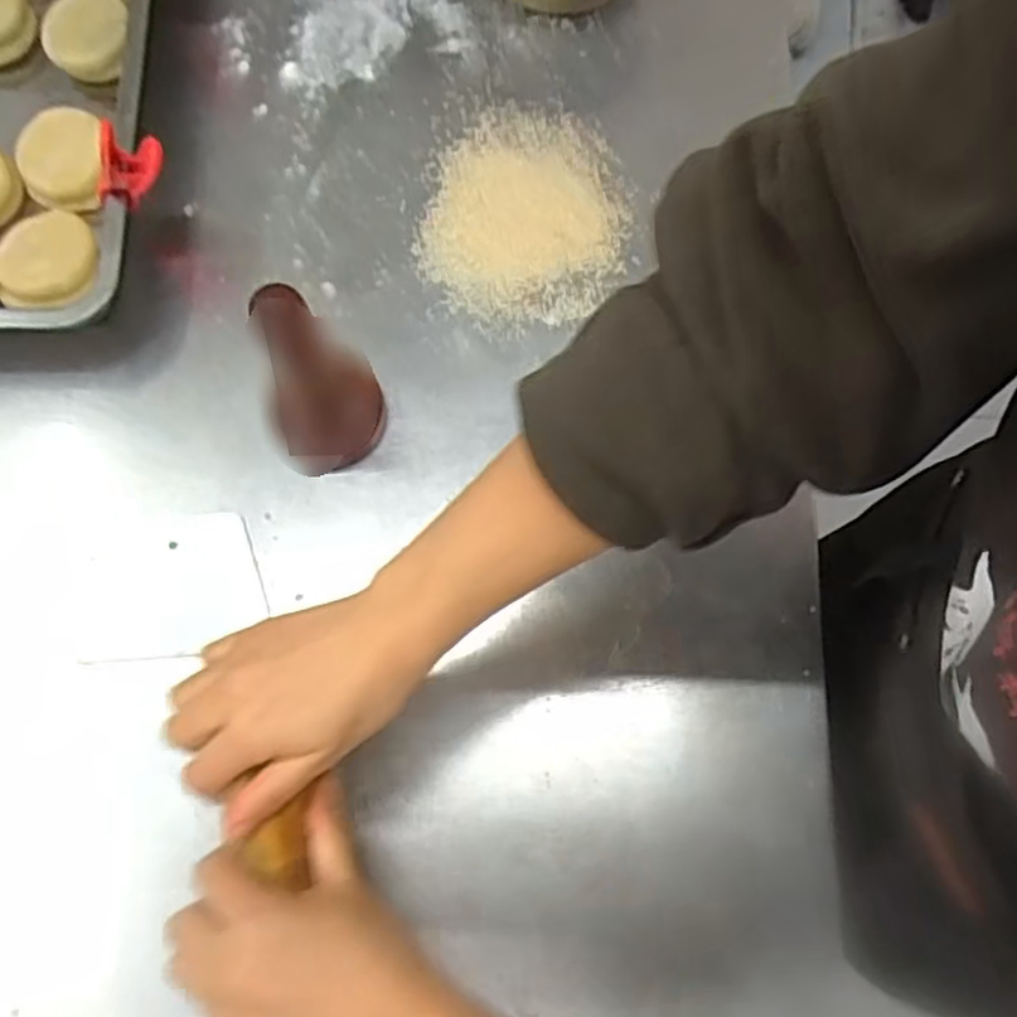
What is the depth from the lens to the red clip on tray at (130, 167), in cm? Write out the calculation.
Edge pixels: (106, 120), (106, 199)
True size across the line of sight ≈ 4.7 cm
Size in pixels = 199 - 120 = 79 px
Focal length ≈ 830 px
Distance from the camera = focal length * true size / size in pixels = 830 * 4.7 / 79 = 49.4 cm
